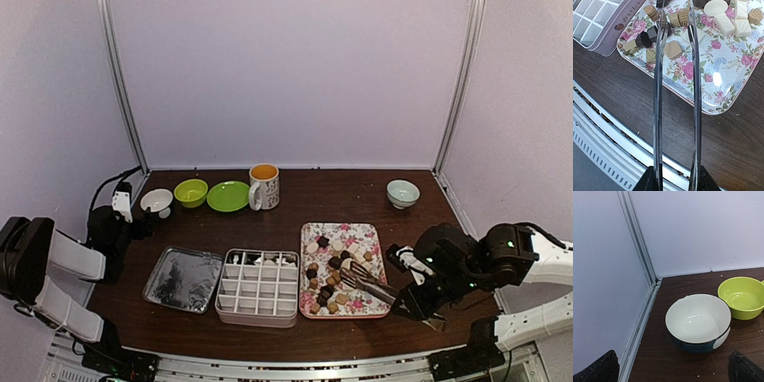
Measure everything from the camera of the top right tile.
Can you tell me how I should move the hand, sideways, vertically and forward or back, to get to the tray located at (725,82), in cm?
7.4 centimetres right, 2.9 centimetres up and 12.7 centimetres forward from the fingertips.
What's the horizontal offset of the chocolates located at (674,49) from the tool tip in this view, in cm?
Estimate: 0.2 centimetres left.
How far ahead, along the approach direction, is the chocolates located at (674,49) from the gripper fingers, in cm?
15.1 centimetres forward.
Find how much the chocolates located at (674,49) is above or below the end effector axis, per the wrist camera. I need it in cm.
Go 7.2 centimetres up.
